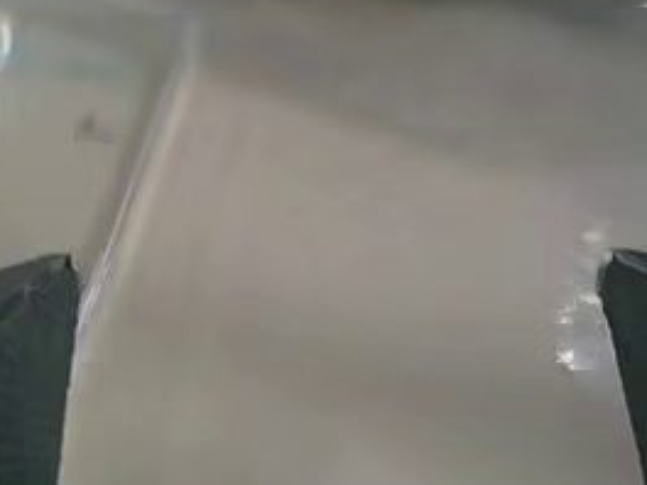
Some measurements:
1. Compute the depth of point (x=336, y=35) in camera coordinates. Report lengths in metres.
about 0.238 m
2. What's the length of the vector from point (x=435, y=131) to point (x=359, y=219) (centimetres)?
about 3.8 cm
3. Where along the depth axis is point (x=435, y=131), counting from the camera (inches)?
about 8.8 in
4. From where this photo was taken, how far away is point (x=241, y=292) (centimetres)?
about 17.7 cm
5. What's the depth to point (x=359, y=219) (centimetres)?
about 19.9 cm
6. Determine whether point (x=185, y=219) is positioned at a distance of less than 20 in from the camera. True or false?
true
